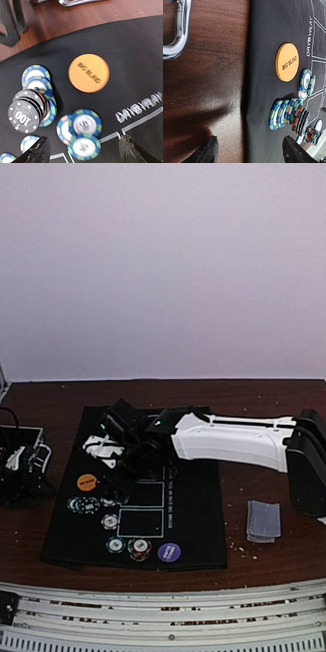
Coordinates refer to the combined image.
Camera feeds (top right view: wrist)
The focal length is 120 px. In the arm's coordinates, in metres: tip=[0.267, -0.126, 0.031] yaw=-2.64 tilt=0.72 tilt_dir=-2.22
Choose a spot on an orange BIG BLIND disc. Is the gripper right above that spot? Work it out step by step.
Orange BIG BLIND disc: at (286, 62)
Where the gripper would land: (235, 130)
Offset right in the picture ~ 0.069 m
Offset up in the picture ~ 0.068 m
Picture right, in the arm's axes = (cos(yaw), sin(yaw)) = (cos(-2.64), sin(-2.64)) = (-0.877, -0.481)
Picture up, in the arm's axes = (-sin(yaw), cos(yaw)) = (0.481, -0.877)
Move = offset right * picture right + offset up * picture up = 0.069 * (-0.877, -0.481) + 0.068 * (0.481, -0.877) = (-0.028, -0.093) m
Goal = tip + move = (0.267, -0.126) + (-0.028, -0.093) = (0.239, -0.219) m
Length of the move = sqrt((-0.028)**2 + (-0.093)**2) = 0.097 m
Lined up (within 0.02 m)? 0.097 >= 0.02, so no
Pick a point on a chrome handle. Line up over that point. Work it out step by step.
Chrome handle: at (182, 38)
Where the gripper would land: (235, 130)
Offset right in the picture ~ -0.045 m
Offset up in the picture ~ 0.085 m
Picture right, in the arm's axes = (cos(yaw), sin(yaw)) = (cos(-2.64), sin(-2.64)) = (-0.877, -0.481)
Picture up, in the arm's axes = (-sin(yaw), cos(yaw)) = (0.481, -0.877)
Move = offset right * picture right + offset up * picture up = -0.045 * (-0.877, -0.481) + 0.085 * (0.481, -0.877) = (0.080, -0.053) m
Goal = tip + move = (0.267, -0.126) + (0.080, -0.053) = (0.347, -0.179) m
Length of the move = sqrt(0.080**2 + (-0.053)**2) = 0.096 m
Lined up to begin with (within 0.02 m)? 0.096 >= 0.02, so no
